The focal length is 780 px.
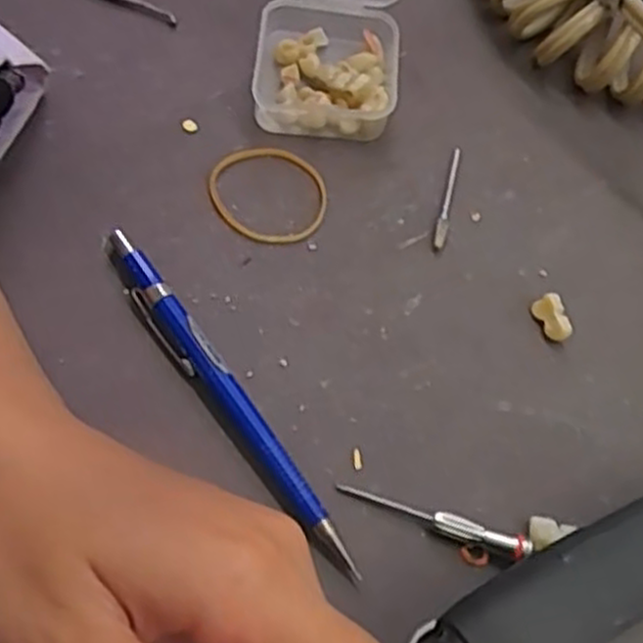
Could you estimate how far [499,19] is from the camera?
13.40 inches

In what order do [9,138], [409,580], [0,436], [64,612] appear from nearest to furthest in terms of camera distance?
[64,612]
[0,436]
[409,580]
[9,138]

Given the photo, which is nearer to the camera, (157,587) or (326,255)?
(157,587)

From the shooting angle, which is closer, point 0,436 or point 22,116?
point 0,436

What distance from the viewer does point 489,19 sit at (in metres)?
0.343

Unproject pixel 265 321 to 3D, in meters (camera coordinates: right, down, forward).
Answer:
(-0.020, 0.000, 0.271)

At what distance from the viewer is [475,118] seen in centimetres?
31.5

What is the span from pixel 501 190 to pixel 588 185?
0.036 metres

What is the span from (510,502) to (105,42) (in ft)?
0.792

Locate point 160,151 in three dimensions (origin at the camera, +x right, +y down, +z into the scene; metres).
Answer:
(-0.062, -0.066, 0.296)

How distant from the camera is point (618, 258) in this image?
29.5cm

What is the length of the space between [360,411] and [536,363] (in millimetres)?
64

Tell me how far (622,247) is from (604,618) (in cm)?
14.1

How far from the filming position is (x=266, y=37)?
12.63 inches

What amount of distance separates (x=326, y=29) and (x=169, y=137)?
0.083 meters

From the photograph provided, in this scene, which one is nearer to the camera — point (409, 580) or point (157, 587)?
point (157, 587)

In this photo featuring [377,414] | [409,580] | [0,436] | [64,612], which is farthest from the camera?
[377,414]

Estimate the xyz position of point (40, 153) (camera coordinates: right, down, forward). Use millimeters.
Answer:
(-107, -64, 291)

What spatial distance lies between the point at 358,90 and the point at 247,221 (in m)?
0.068

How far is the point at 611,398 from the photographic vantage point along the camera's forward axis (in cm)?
27.1

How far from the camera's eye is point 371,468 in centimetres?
25.1

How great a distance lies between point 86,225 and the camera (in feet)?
0.913

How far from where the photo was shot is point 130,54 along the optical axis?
32.1 cm
